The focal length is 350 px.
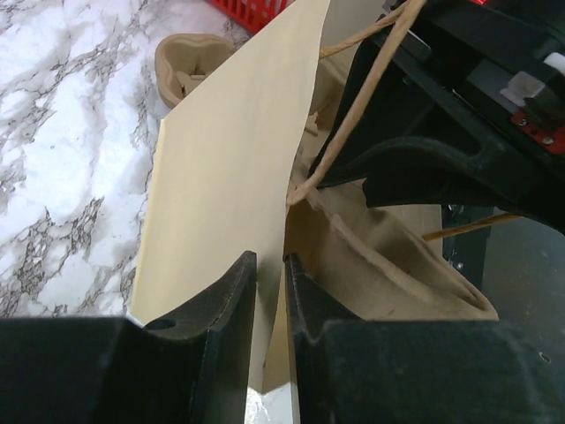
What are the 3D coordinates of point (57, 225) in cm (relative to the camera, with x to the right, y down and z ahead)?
(-24.9, 1.0, 37.6)

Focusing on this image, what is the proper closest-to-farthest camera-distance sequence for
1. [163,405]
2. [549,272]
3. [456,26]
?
[163,405] → [456,26] → [549,272]

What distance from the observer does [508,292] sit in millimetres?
546

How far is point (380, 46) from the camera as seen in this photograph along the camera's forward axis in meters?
0.144

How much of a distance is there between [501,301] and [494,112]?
0.545 m

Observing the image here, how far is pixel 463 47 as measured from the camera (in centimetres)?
10.8

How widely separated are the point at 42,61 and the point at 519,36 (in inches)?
19.99

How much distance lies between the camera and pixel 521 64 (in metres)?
0.088

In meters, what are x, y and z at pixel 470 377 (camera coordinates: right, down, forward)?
(0.017, 0.014, 0.031)

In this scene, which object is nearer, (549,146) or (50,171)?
(549,146)

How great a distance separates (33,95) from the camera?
406 millimetres

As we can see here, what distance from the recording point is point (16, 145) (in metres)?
0.385

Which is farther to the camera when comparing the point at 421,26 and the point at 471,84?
the point at 421,26

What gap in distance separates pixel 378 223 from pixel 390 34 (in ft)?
0.334

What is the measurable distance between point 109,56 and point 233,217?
40.4 cm

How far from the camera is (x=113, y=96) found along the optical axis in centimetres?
43.6

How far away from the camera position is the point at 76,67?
16.97 inches
